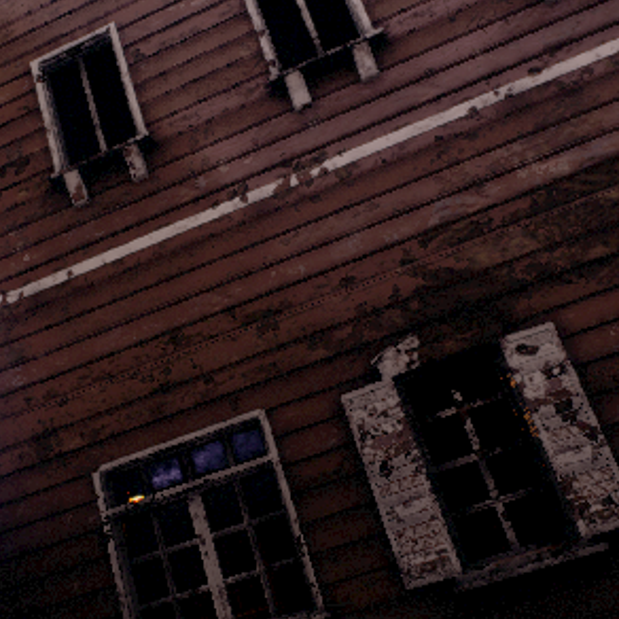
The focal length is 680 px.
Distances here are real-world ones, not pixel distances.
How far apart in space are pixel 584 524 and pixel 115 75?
535 centimetres

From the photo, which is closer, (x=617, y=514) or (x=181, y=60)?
(x=617, y=514)

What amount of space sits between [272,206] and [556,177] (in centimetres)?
205

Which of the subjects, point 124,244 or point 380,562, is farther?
point 124,244

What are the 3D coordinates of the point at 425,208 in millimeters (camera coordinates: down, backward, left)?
(-700, -5198, -826)

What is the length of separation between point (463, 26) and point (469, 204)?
149 centimetres

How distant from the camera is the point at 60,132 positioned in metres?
6.12

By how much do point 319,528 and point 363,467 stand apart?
0.52 metres

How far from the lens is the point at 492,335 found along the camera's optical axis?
4.72 metres

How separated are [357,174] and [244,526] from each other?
109 inches

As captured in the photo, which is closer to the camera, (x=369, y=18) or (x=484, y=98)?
(x=484, y=98)

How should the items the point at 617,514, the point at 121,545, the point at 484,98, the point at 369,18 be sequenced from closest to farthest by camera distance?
the point at 617,514
the point at 121,545
the point at 484,98
the point at 369,18

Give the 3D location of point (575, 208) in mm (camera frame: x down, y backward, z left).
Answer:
(-653, -4972, -1812)

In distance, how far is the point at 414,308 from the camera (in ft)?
16.2

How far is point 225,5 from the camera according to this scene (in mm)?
6179

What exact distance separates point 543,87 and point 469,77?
0.54 metres

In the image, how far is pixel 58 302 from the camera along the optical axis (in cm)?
551

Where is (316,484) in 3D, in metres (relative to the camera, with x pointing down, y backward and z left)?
(1.23, -4.62, -0.04)

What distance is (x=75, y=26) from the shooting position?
6.42 metres

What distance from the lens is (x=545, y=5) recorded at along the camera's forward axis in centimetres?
558

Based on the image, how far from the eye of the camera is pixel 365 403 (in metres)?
4.71

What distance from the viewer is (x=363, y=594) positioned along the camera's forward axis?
14.2ft

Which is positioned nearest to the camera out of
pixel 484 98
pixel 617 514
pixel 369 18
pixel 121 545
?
pixel 617 514
